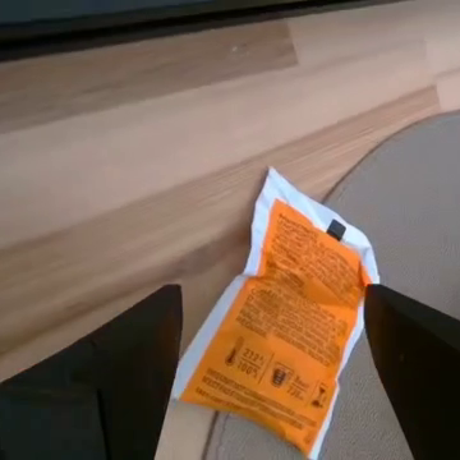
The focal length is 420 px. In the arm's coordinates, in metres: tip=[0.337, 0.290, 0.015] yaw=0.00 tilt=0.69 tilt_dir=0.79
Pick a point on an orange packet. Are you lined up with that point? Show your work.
Orange packet: pixel (289, 323)
Spot straight below the gripper: (248, 303)
Offset right in the picture ≈ 0.015 m
Offset up in the picture ≈ -0.006 m
Picture right, in the arm's axes = (cos(yaw), sin(yaw)) = (cos(0.00), sin(0.00)) = (1.000, 0.000)
Picture up, in the arm's axes = (-sin(yaw), cos(yaw)) = (0.000, 1.000)
Move = offset right · picture right + offset up · picture up = 0.015 · (1.000, 0.000) + (-0.006) · (0.000, 1.000) = (0.015, -0.006) m
Target = tip + move = (0.337, 0.290) + (0.015, -0.006) = (0.352, 0.284) m
Distance to move = √(0.015² + (-0.006)²) = 0.016 m
Lined up (within 0.02 m)? 0.016 < 0.02, so yes
